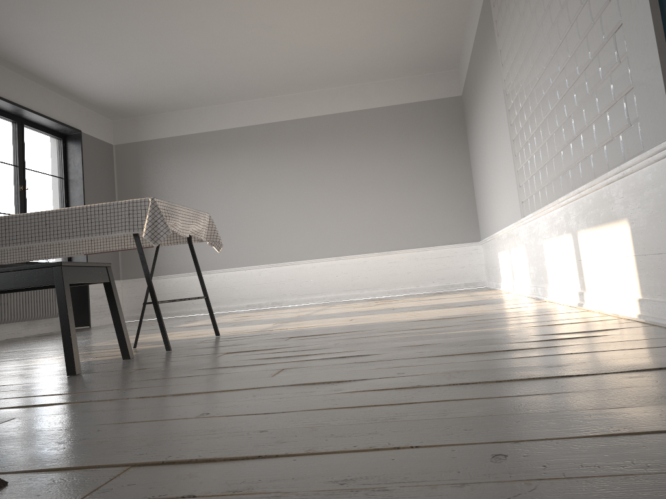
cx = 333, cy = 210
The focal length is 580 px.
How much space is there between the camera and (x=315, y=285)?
7.94 m

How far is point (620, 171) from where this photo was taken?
7.36ft

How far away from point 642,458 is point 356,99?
7.65m

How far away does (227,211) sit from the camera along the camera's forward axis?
8247mm

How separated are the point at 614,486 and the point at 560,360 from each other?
909mm

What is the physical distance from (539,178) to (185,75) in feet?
16.3

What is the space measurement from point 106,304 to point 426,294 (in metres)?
4.37

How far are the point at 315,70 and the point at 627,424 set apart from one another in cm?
697

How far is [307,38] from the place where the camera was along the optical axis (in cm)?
647

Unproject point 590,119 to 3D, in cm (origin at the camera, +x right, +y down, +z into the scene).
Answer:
(113, -39, 251)

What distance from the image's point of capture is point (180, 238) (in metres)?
3.75

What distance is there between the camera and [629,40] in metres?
2.01

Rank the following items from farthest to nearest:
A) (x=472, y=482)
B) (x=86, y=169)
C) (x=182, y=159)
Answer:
(x=182, y=159)
(x=86, y=169)
(x=472, y=482)

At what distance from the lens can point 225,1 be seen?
547 centimetres

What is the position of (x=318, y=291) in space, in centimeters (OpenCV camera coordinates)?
(-20, 112, 792)

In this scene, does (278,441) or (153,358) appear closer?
(278,441)

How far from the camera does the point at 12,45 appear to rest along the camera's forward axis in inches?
233

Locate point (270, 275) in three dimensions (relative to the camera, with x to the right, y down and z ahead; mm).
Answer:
(-868, 909, 8043)

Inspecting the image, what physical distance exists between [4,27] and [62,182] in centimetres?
254

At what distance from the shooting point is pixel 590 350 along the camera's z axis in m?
1.61

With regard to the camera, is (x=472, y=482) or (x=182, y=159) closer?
(x=472, y=482)

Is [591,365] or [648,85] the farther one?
[648,85]

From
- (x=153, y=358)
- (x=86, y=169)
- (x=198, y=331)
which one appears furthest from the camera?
(x=86, y=169)
